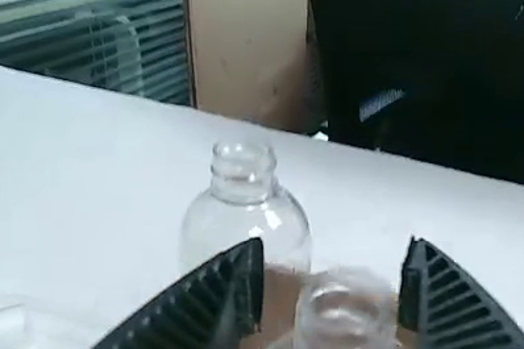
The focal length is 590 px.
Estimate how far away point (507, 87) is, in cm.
47.5
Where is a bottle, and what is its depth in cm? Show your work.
Pixel: (246, 204)
Endpoints: (189, 207), (298, 206)
Size in the image = sqrt((298 - 189)**2 + (207 - 206)**2) = 109 px
Physical size ~ 3.5 cm
Distance from the camera = focal length * physical size / size in the image = 590 * 3.5 / 109 = 18.9 cm
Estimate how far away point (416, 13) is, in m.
0.481
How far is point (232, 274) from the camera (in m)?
0.124
